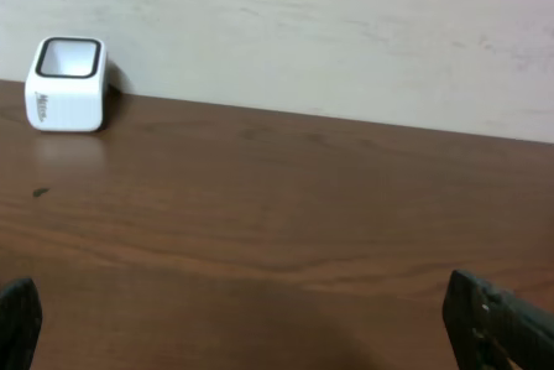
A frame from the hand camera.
- open gripper how much for the scanner?
- 0.086 m
- How far off is the scanner from whoever took this picture?
- It's about 0.458 m away.
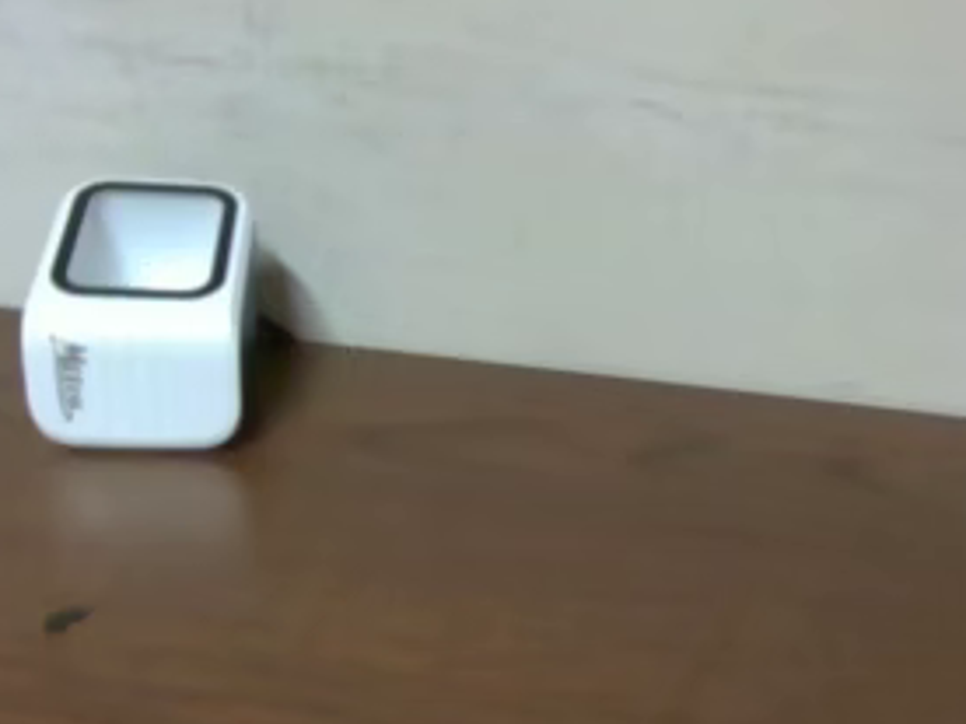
- How far off is the scanner from whoever took this picture?
- It's about 0.458 m away.
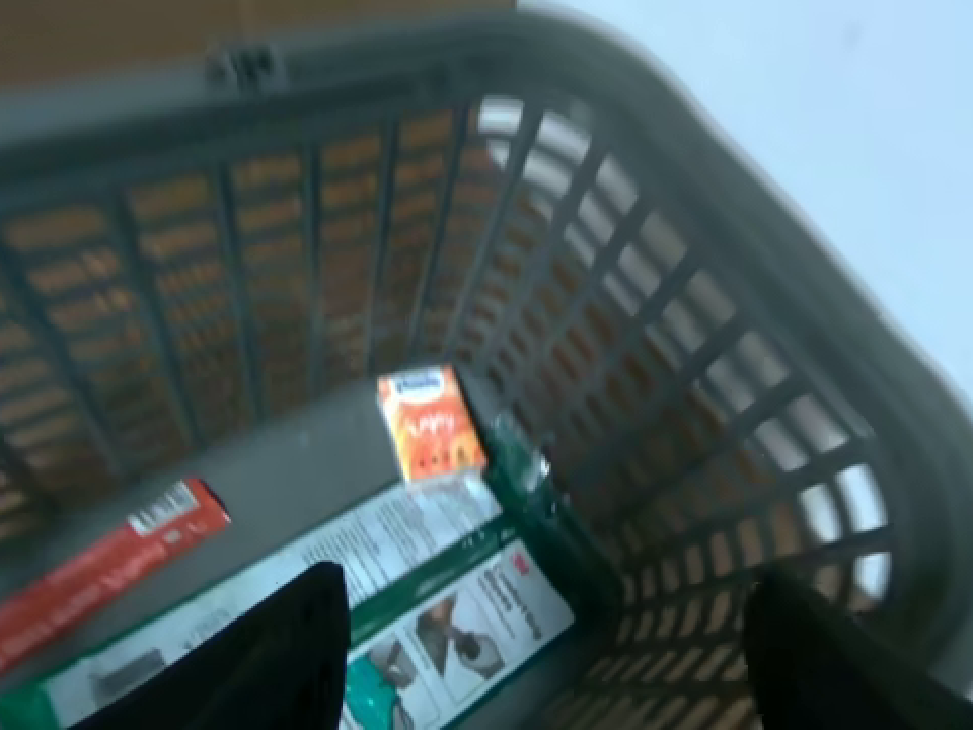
- How far off is the small orange box from whoever took this picture?
- It's about 0.409 m away.
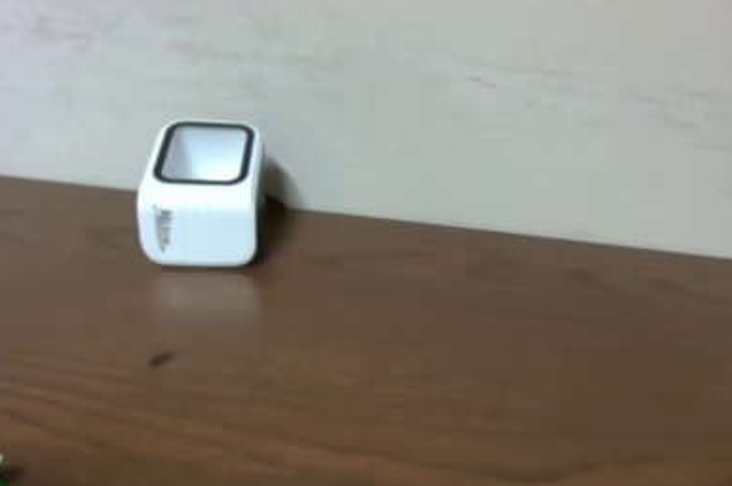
- How far off is the scanner from whoever took this picture?
- It's about 0.458 m away.
